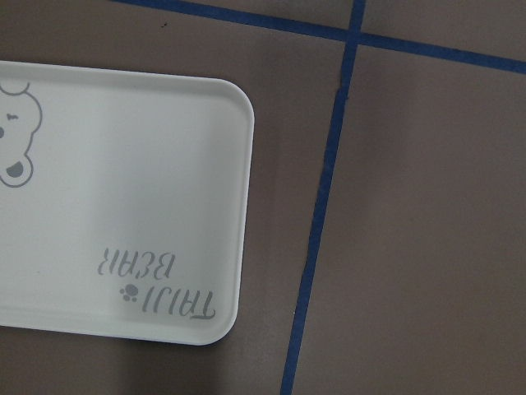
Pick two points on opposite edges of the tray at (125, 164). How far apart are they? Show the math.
Actual span: about 22.7 cm
Edge pixels: (106, 335), (128, 72)
Span in pixels = sqrt((128 - 106)^2 + (335 - 72)^2) = 264 px
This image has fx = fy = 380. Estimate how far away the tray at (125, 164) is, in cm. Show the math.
Depth = focal length * actual span / span in pixels = 380 * 22.7 / 264 = 32.7 cm
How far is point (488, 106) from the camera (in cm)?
32.3
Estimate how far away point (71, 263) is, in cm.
33.2
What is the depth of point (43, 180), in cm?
32.9
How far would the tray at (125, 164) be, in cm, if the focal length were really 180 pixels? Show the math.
Depth = focal length * actual span / span in pixels = 180 * 22.7 / 264 = 15.5 cm
